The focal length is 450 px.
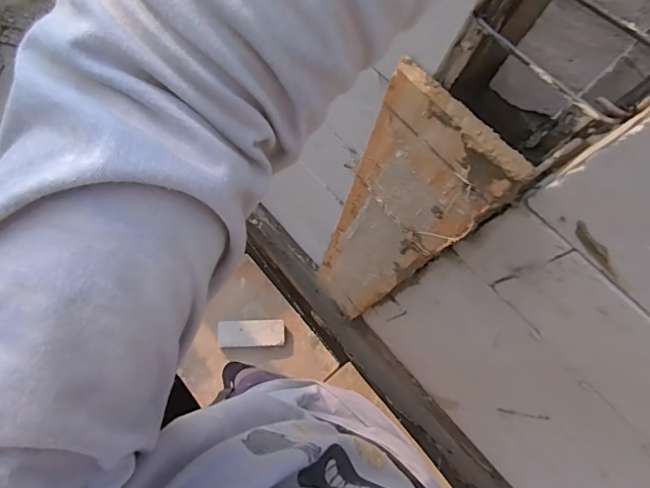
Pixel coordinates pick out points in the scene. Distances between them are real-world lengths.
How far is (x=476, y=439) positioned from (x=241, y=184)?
1.36 m

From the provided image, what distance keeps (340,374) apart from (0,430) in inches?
53.88

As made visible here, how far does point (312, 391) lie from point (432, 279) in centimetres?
36.3

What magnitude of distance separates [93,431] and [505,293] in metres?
0.62

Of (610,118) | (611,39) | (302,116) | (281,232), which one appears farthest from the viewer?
(281,232)

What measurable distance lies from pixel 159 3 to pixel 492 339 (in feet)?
2.60

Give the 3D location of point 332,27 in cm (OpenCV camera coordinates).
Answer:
(0.2, -6.7, 13.5)

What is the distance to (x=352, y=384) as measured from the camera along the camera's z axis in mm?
1421

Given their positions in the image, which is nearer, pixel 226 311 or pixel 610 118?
pixel 610 118

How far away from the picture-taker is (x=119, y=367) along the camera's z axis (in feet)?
0.45

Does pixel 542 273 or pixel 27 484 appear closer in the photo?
pixel 27 484

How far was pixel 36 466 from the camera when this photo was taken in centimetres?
12.9

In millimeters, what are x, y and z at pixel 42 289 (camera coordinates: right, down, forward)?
(-82, 13, 121)

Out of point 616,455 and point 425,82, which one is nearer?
point 425,82

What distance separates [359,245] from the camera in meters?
0.93

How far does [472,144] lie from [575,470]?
74.3cm

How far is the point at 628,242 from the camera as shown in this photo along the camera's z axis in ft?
1.45

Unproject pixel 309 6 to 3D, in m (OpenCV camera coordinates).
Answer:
(-0.005, -0.069, 0.126)

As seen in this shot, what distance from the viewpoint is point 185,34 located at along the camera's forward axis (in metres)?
0.12

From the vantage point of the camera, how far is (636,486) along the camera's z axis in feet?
2.55

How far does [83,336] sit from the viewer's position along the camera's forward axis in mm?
126

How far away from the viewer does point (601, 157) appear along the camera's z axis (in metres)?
0.40

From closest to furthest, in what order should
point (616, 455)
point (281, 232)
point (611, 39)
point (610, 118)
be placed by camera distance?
point (610, 118) → point (611, 39) → point (616, 455) → point (281, 232)
